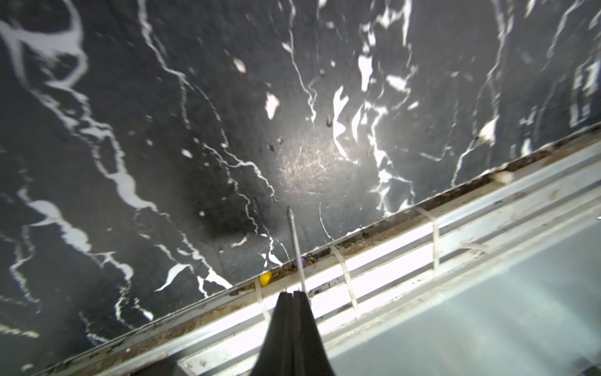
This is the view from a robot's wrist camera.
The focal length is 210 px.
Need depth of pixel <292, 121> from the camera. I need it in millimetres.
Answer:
~101 millimeters
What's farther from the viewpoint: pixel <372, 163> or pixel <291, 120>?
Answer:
pixel <372, 163>
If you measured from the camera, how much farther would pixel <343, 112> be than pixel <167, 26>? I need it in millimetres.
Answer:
~28 millimeters
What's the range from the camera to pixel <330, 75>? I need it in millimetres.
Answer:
~98 millimeters
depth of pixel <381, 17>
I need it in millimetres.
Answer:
~94 millimeters
